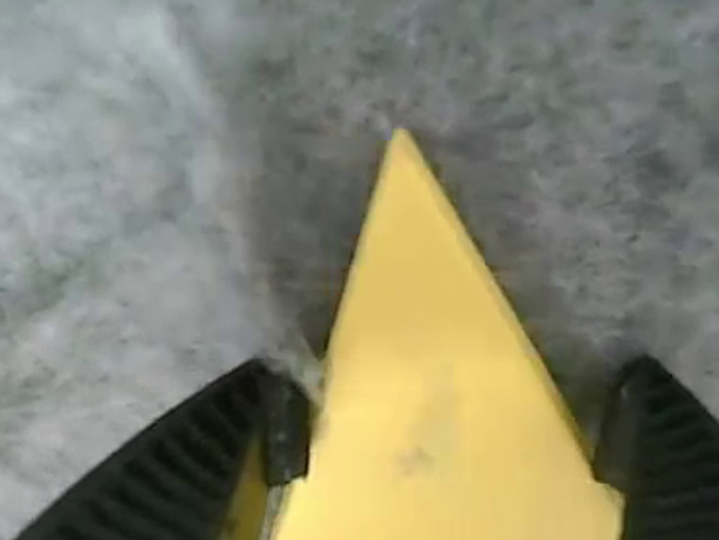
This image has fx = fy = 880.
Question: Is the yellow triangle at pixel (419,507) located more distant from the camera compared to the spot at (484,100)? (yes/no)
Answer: yes

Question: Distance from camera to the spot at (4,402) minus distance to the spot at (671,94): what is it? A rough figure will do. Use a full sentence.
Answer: From the camera, the spot at (4,402) is more distant than the spot at (671,94) by 3 cm.

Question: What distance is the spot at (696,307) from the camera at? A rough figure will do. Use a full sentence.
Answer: In camera coordinates, the spot at (696,307) has a depth of 12 cm.

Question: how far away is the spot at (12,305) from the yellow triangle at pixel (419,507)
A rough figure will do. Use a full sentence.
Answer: The yellow triangle at pixel (419,507) and the spot at (12,305) sit about 6 cm from each other.

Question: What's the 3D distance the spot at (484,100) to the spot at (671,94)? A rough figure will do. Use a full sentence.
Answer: The vector from the spot at (484,100) to the spot at (671,94) has a length of 2 cm.

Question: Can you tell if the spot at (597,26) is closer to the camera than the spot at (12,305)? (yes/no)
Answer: yes

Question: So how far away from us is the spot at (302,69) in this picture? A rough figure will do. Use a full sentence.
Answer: Relative to the camera, the spot at (302,69) sits at a depth of 10 cm.

